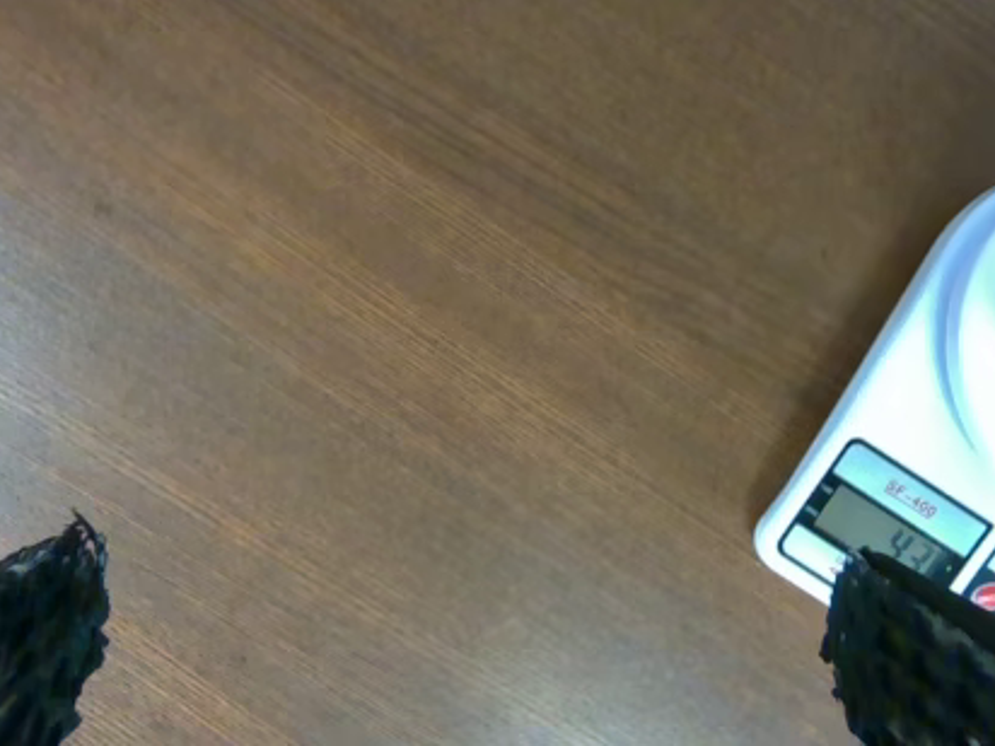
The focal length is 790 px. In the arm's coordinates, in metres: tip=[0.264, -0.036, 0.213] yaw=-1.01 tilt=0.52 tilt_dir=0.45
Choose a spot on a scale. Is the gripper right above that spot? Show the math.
Scale: pixel (952, 348)
Where the gripper would land: (443, 430)
Offset right in the picture: about 0.195 m
Offset up in the picture: about 0.034 m
Picture right, in the arm's axes = (cos(yaw), sin(yaw)) = (cos(-1.01), sin(-1.01)) = (0.532, -0.847)
Picture up, in the arm's axes = (-sin(yaw), cos(yaw)) = (0.847, 0.532)
Move = offset right * picture right + offset up * picture up = 0.195 * (0.532, -0.847) + 0.034 * (0.847, 0.532) = (0.133, -0.147) m
New position = tip + move = (0.264, -0.036) + (0.133, -0.147) = (0.397, -0.183) m
Distance to move = sqrt(0.133^2 + (-0.147)^2) = 0.198 m
Lined up (within 0.02 m)? 0.198 >= 0.02, so no
